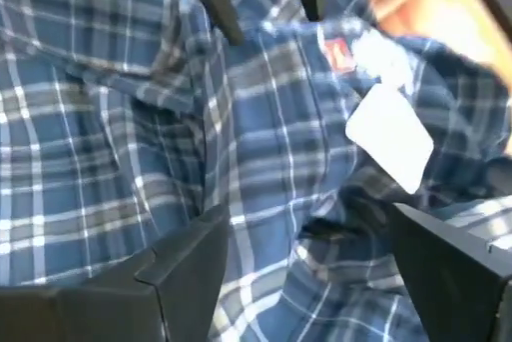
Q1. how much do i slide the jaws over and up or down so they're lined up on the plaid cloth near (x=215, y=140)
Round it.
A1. 4 cm left; 1 cm up.

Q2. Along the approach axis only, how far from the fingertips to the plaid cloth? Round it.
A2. 5 cm.

